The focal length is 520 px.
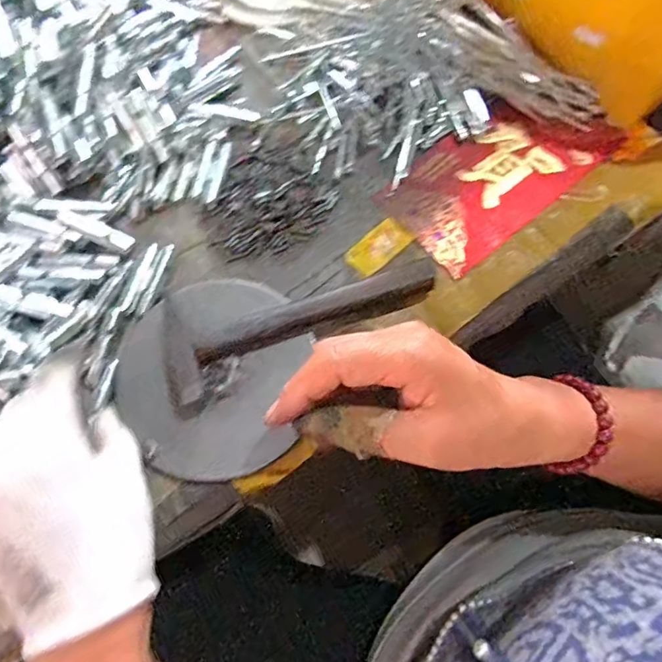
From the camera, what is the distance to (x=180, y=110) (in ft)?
1.250

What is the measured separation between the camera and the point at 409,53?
379mm

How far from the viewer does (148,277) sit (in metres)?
0.354

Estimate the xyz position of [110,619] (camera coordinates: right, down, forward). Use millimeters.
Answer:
(-103, 134, 238)

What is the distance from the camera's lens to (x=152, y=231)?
1.208 ft

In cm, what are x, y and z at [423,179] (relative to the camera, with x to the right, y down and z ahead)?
(6.6, -10.8, 37.4)

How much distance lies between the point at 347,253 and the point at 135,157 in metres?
0.167

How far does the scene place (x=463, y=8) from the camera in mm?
398

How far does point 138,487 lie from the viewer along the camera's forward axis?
28.1 centimetres

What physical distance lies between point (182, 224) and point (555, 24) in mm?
296

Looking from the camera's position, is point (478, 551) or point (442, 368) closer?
point (442, 368)

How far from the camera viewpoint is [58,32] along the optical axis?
13.51 inches

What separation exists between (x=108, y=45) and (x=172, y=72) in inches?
1.82

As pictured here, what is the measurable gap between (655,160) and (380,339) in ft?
0.852

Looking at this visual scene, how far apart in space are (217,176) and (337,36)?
0.143 meters

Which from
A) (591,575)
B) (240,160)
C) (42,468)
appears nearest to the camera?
(42,468)

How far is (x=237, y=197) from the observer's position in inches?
14.61

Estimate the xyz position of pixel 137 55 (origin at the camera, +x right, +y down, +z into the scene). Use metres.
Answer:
(-0.142, -0.201, 0.377)

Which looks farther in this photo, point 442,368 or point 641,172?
point 641,172

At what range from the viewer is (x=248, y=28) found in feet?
1.373

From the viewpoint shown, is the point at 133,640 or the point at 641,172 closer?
the point at 133,640

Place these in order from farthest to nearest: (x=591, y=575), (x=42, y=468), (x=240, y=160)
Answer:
(x=240, y=160) > (x=591, y=575) > (x=42, y=468)

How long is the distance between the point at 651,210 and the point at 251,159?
0.924 ft
